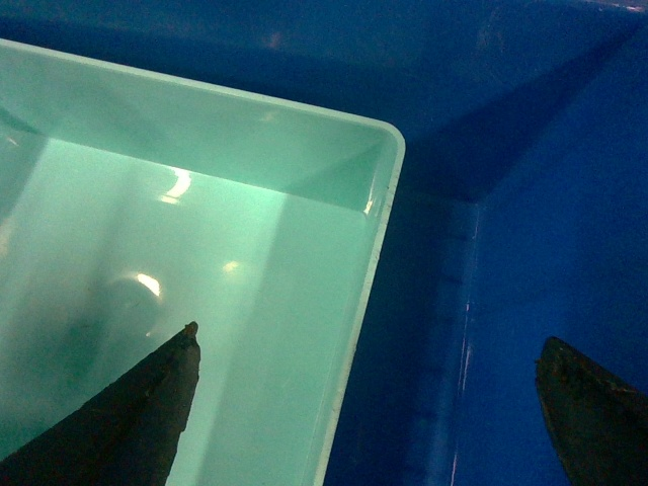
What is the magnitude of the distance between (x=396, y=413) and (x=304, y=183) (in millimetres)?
162

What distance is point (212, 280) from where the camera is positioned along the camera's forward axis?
0.280m

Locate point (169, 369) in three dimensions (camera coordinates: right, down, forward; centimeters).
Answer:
(-3.3, 2.4, 8.3)

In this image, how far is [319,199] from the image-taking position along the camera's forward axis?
28.8cm

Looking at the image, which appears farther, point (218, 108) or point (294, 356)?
point (294, 356)

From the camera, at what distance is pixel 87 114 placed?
263 millimetres

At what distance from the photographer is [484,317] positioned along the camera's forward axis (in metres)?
0.240

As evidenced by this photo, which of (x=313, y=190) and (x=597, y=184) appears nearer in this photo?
(x=597, y=184)

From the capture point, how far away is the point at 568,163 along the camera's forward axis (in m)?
0.179

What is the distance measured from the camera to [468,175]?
267 millimetres

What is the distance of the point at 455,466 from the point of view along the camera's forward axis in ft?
0.775

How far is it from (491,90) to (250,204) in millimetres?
173

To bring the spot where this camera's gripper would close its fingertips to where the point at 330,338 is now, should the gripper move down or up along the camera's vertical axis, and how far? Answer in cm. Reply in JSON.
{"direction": "down", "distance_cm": 3.4}

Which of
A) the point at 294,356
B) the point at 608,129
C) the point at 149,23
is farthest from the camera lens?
the point at 294,356

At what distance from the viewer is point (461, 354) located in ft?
0.852

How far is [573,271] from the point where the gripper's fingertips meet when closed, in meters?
0.106

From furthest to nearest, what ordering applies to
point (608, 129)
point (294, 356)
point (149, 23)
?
1. point (294, 356)
2. point (149, 23)
3. point (608, 129)

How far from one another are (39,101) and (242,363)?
0.715 feet

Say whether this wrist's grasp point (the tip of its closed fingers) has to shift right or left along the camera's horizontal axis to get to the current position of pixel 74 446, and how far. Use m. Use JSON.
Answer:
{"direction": "left", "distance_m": 0.049}

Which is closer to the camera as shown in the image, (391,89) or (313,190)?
(391,89)

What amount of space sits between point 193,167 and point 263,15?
0.463 feet

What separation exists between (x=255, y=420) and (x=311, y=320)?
7.2 centimetres

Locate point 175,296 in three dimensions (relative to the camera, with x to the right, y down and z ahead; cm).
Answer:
(-10.7, 3.1, 27.9)

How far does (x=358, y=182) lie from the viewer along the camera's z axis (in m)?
0.250

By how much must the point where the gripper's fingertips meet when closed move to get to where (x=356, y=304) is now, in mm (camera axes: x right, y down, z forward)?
(3, 1, 81)

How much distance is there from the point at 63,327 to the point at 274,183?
17.6cm

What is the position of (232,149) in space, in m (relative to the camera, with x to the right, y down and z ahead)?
(-0.062, -0.064, 0.254)
